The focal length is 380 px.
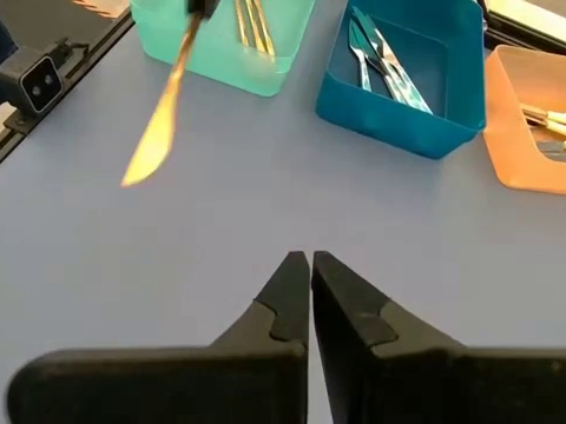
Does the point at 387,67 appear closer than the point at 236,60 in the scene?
No

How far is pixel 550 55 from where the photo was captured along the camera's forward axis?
521mm

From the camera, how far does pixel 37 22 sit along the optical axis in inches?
53.57

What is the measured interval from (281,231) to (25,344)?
0.760ft

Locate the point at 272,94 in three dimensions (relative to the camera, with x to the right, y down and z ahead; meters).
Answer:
(-0.012, -0.139, 0.456)

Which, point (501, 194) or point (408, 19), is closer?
point (501, 194)

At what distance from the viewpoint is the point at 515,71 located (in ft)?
1.754

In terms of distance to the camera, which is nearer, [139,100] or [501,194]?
[139,100]

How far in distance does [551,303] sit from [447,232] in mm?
128

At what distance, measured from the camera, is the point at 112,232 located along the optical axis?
34.0 centimetres

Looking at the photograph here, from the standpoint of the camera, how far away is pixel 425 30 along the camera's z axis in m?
0.586

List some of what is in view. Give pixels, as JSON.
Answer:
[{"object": "held utensil", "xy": [156, 123]}]

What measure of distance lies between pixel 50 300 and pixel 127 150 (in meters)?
0.160

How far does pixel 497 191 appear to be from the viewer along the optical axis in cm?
47.0

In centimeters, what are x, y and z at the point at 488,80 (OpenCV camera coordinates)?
(27.1, -17.3, 51.1)

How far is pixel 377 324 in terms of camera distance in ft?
0.219

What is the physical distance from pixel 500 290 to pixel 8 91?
51.7cm

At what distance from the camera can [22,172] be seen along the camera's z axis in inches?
13.66
